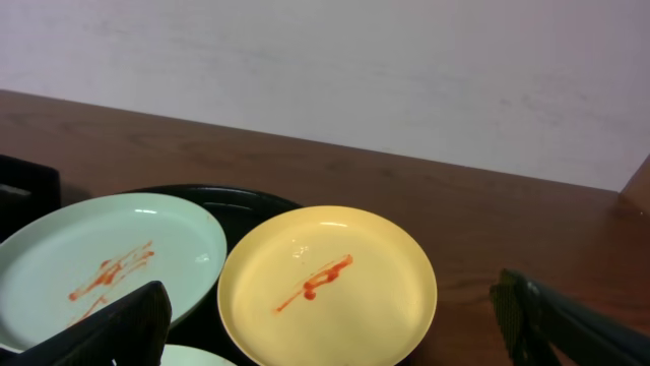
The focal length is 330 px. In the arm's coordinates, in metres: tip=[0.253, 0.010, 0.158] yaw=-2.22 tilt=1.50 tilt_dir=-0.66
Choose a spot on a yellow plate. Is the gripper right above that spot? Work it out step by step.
Yellow plate: pixel (327, 282)
Where the gripper would land: below the picture
Offset right in the picture ≈ 0.025 m
Offset up in the picture ≈ 0.152 m
Picture right, in the arm's axes = (cos(yaw), sin(yaw)) = (cos(-2.22), sin(-2.22)) = (-0.605, -0.797)
Picture up, in the arm's axes = (-sin(yaw), cos(yaw)) = (0.797, -0.605)
Move = offset right × picture right + offset up × picture up = 0.025 × (-0.605, -0.797) + 0.152 × (0.797, -0.605) = (0.106, -0.112) m
Goal = tip + move = (0.253, 0.010) + (0.106, -0.112) = (0.359, -0.102) m
Length of the move = √(0.106² + (-0.112)²) = 0.154 m
Lined up (within 0.02 m)? 0.154 ≥ 0.02, so no
